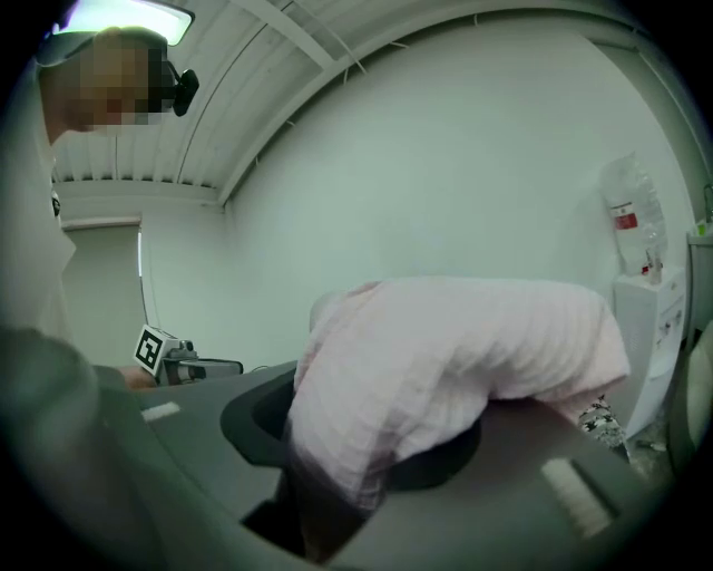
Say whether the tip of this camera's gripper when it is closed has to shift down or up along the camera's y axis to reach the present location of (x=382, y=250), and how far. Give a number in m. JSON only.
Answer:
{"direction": "up", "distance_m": 0.255}

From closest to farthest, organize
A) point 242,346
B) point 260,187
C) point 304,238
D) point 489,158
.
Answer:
point 489,158
point 304,238
point 260,187
point 242,346

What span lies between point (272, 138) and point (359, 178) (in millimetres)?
1430

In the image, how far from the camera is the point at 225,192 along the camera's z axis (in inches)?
70.12

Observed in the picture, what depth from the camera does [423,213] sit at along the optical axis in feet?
2.94

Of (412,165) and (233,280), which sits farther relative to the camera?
(233,280)

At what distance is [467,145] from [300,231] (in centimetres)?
135.0

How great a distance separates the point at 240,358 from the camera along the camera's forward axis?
5.755ft

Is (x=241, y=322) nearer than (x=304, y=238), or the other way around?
(x=304, y=238)

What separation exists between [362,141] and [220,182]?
2.10 meters

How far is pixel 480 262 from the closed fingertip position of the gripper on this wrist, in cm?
96.6

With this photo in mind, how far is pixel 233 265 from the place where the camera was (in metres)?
2.00

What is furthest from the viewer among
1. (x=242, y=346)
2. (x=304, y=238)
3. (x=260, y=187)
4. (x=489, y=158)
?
(x=242, y=346)

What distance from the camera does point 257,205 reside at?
1665mm

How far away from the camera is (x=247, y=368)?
1.78 m

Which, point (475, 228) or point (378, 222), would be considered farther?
point (378, 222)

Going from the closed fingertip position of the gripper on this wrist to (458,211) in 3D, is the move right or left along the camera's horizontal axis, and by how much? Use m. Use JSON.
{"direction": "right", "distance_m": 0.570}

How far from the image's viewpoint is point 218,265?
6.037 ft

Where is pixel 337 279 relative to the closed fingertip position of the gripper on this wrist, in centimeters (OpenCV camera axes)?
(-13.4, -7.3, 113.6)

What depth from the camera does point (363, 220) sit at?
1088 mm

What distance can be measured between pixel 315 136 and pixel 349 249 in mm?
1094

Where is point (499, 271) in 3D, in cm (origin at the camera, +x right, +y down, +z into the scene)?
(76.2, -5.6, 73.2)

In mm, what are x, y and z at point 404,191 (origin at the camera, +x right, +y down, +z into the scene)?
(299, -553, 931)

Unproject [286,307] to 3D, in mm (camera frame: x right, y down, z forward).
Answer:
(-678, 247, 1572)

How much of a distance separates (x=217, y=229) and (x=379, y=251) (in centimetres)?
231.4

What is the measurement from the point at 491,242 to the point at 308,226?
1.29 m

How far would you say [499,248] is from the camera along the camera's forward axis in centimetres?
71.8
